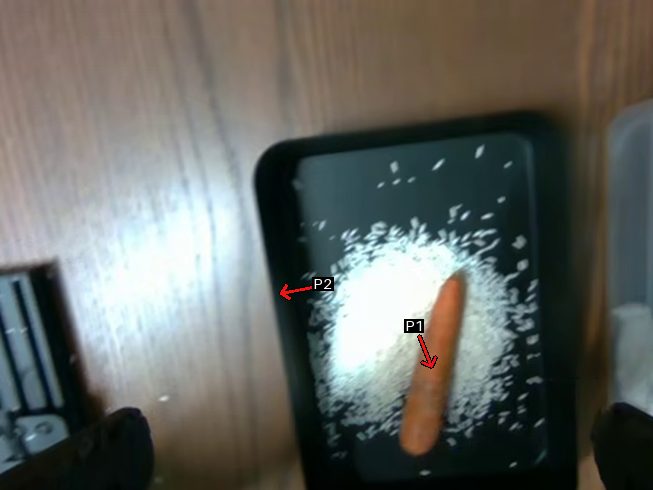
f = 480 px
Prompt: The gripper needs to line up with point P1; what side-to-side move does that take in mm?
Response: To line the gripper up with point P1, it needs to move 44mm right.

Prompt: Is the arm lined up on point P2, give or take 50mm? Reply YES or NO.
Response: NO

